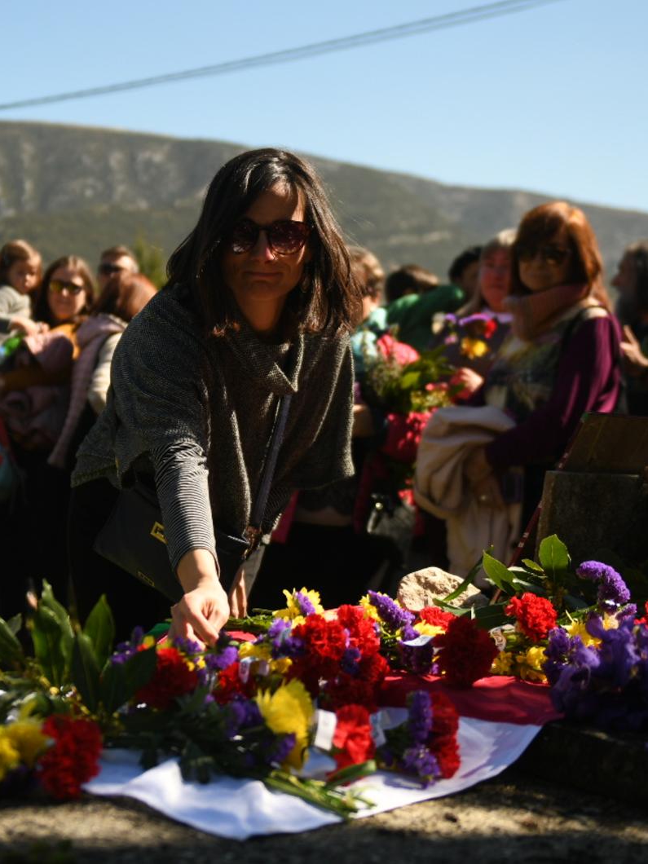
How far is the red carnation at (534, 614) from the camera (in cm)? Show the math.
Endpoints: (511, 597), (550, 630)
Physical size ~ 10.5 cm
Size in the image = sqrt((550 - 511)**2 + (630 - 597)**2) = 51 px
Focal length ~ 1370 px
Distance = focal length * physical size / size in the image = 1370 * 10.5 / 51 = 282.1 cm
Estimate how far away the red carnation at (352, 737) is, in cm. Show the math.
Endpoints: (352, 703), (352, 766)
Physical size ~ 10.6 cm
Size in the image = 766 - 703 = 63 px
Distance = focal length * physical size / size in the image = 1370 * 10.6 / 63 = 230.5 cm
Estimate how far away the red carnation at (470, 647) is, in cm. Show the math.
Endpoints: (465, 615), (465, 688)
Physical size ~ 14.2 cm
Size in the image = 688 - 615 = 73 px
Distance = focal length * physical size / size in the image = 1370 * 14.2 / 73 = 266.5 cm
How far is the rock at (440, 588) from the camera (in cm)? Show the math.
Endpoints: (395, 598), (485, 596)
Physical size ~ 23.2 cm
Size in the image = sqrt((485 - 395)**2 + (598 - 596)**2) = 90 px
Distance = focal length * physical size / size in the image = 1370 * 23.2 / 90 = 353.2 cm
